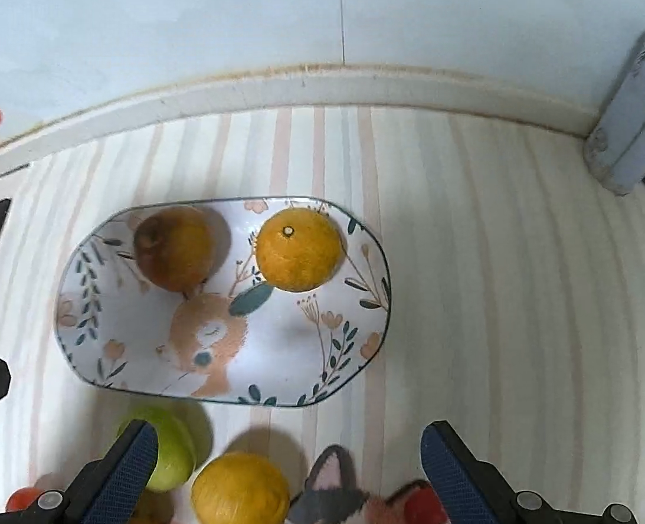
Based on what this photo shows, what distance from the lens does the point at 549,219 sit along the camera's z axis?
0.307 meters

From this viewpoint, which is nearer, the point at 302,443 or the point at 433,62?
the point at 302,443

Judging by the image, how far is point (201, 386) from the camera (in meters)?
0.234

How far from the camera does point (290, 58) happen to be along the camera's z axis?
0.328 m

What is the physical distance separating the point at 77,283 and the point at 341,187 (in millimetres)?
255

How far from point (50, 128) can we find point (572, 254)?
1.991 feet

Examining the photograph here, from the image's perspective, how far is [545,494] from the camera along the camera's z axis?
206 millimetres

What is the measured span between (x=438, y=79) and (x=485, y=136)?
0.077 metres

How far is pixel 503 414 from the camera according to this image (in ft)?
0.778

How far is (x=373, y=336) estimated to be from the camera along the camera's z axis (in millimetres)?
241

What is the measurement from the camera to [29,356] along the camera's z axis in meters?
0.269

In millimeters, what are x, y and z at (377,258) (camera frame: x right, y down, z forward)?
(40, -3, 262)

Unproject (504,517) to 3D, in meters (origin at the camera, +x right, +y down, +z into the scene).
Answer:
(0.042, 0.052, 0.057)

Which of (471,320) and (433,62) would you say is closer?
(471,320)

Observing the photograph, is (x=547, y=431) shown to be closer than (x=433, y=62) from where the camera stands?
Yes

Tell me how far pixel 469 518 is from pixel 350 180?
293mm

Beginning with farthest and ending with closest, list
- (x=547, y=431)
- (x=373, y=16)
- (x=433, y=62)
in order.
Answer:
(x=433, y=62) → (x=373, y=16) → (x=547, y=431)

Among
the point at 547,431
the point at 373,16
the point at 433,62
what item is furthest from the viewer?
the point at 433,62

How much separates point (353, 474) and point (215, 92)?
379 millimetres

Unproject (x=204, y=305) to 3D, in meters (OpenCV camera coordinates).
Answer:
(-0.093, 0.033, 0.275)

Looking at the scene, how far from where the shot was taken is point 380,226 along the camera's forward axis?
1.004 ft

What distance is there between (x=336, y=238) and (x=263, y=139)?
165 millimetres

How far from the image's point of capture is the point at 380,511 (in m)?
0.212
